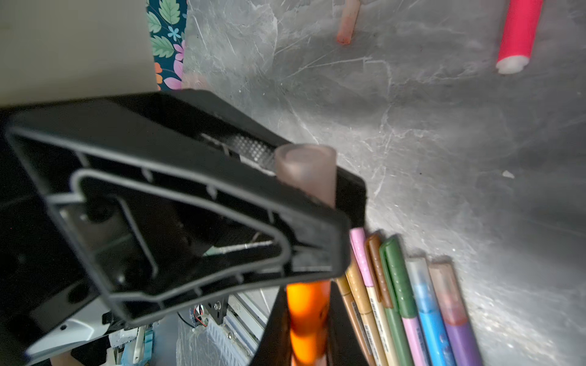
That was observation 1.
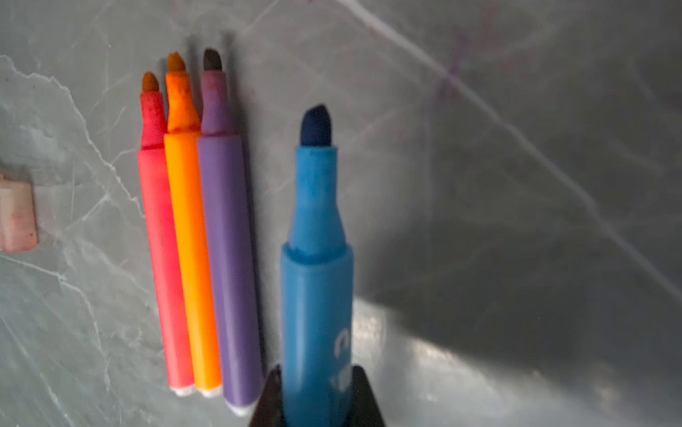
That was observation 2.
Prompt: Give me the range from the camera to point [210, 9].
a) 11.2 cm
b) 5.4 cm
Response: a)

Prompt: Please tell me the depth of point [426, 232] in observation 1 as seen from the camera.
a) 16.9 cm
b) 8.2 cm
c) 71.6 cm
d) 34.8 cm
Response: a)

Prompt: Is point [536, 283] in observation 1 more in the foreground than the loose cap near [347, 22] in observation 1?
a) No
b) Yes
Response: b)

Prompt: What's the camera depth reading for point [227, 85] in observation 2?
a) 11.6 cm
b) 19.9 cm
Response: a)

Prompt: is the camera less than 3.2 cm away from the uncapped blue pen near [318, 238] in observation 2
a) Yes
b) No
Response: b)

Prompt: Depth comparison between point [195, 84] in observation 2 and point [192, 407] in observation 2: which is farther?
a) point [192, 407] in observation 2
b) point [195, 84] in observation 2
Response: a)

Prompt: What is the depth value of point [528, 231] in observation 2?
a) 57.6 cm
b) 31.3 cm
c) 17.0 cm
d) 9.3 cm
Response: d)

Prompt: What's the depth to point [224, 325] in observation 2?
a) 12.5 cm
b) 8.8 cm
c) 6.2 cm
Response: a)

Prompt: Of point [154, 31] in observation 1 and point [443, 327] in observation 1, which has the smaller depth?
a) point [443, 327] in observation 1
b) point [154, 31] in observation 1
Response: a)

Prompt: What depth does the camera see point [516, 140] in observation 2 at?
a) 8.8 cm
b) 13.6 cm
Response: a)

